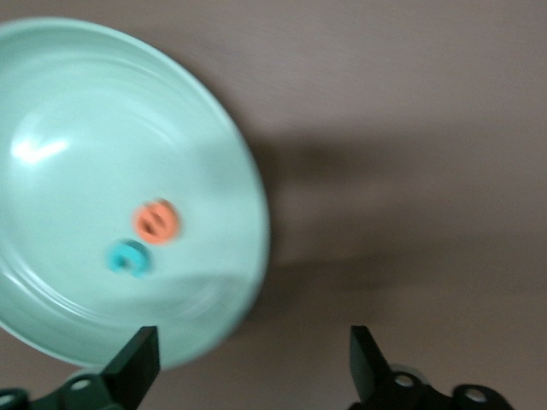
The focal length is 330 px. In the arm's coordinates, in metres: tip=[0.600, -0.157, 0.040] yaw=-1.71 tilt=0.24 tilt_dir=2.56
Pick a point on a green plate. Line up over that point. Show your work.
Green plate: pixel (86, 129)
Where the gripper would land: (267, 285)
Gap right in the picture ≈ -0.098 m
Gap up in the picture ≈ 0.098 m
Picture right, in the arm's axes = (cos(yaw), sin(yaw)) = (cos(-1.71), sin(-1.71)) = (-0.139, -0.990)
Picture up, in the arm's axes = (-sin(yaw), cos(yaw)) = (0.990, -0.139)
Move = gap right × picture right + gap up × picture up = -0.098 × (-0.139, -0.990) + 0.098 × (0.990, -0.139) = (0.111, 0.083) m
New position = tip + move = (0.600, -0.157) + (0.111, 0.083) = (0.711, -0.074) m
Distance to move = √(0.111² + 0.083²) = 0.139 m
Lined up to begin with (within 0.02 m)? 0.139 ≥ 0.02, so no
